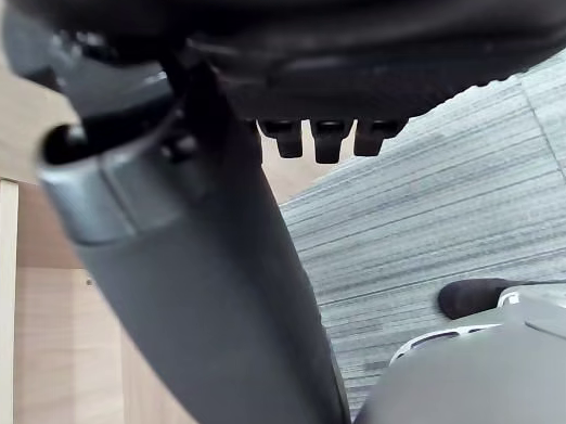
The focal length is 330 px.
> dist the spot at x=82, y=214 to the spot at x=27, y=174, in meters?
0.424 m
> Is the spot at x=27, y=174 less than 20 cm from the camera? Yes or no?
no
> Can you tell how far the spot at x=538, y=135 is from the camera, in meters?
0.516 m
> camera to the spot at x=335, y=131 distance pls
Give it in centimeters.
10.6 cm
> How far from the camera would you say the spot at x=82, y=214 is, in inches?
2.0 in
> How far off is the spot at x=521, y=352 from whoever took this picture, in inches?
3.6 in
